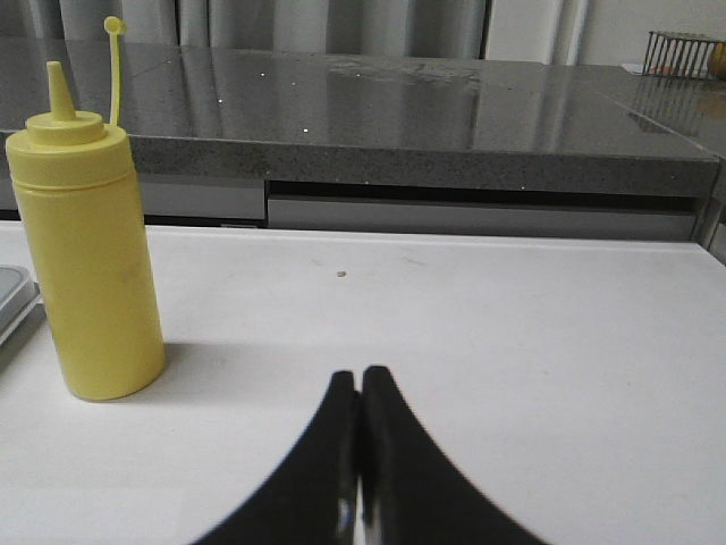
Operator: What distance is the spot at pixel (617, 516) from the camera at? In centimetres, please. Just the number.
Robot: 29.5
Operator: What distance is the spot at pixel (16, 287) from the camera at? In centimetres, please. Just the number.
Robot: 40.6
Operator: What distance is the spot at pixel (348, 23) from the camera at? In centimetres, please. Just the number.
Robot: 111.0
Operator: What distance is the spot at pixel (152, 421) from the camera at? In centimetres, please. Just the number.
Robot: 34.2
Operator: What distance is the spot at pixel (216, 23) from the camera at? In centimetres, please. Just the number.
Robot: 107.4
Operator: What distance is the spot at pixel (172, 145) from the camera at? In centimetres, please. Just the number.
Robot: 54.4
